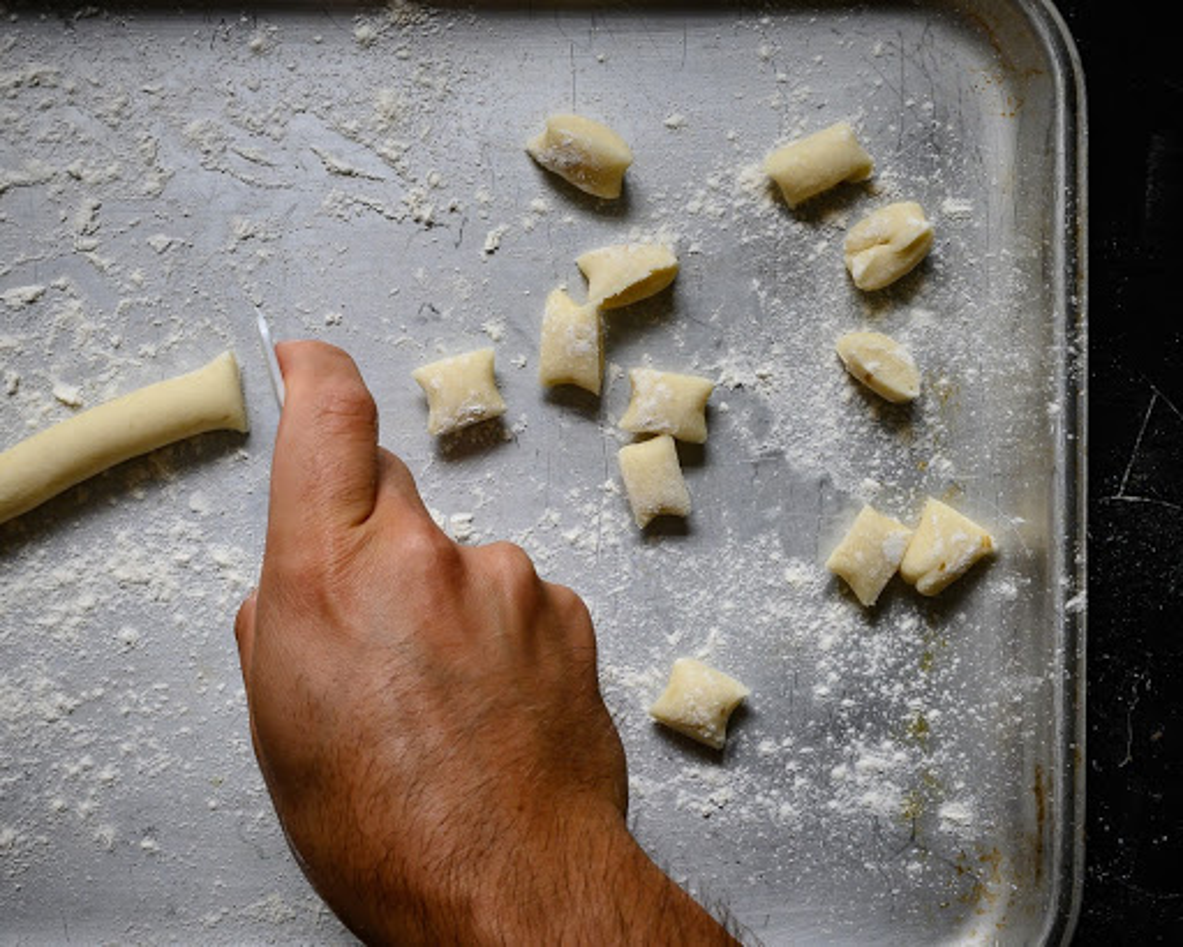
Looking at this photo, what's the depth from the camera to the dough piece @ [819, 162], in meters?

0.447 m

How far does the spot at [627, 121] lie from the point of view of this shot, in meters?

0.460 m

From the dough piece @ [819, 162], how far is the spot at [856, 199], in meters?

0.018 m

